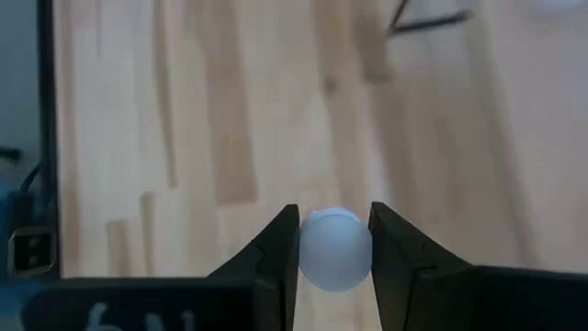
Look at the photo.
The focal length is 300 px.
**Does the gap between the lens and the spot at column 35, row 211 exceed 20 cm?
(1) No (2) Yes**
2

**How far do you reckon the spot at column 191, row 215 is from the spot at column 81, row 158?
(1) 24.1 cm (2) 38.0 cm (3) 15.3 cm (4) 59.9 cm**
3

**is the spot at column 432, row 128 closer than 80 cm to the camera
(1) Yes (2) No**
1

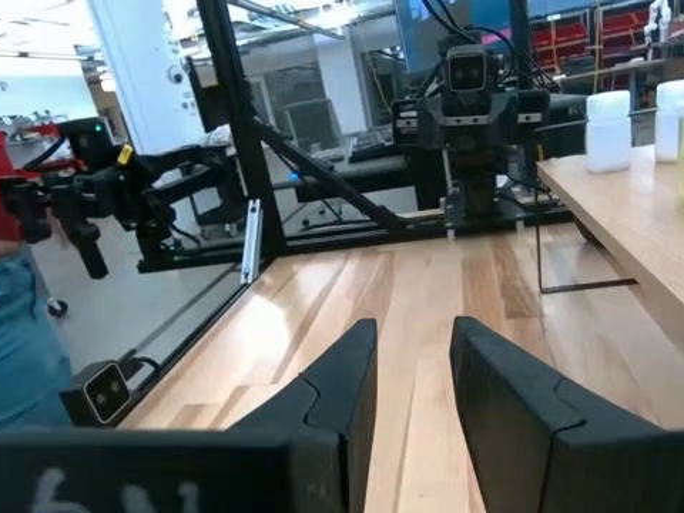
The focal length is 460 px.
**Does the gap between the lens and the spot at column 480, row 224 exceed 100 cm?
(1) No (2) Yes**
1

**How far do you reckon the spot at column 567, row 30 is from the spot at column 532, row 200?
(1) 447.5 cm (2) 855.7 cm**
1

**is the spot at column 495, row 86 closer than 100 cm to the camera
(1) Yes (2) No**
1

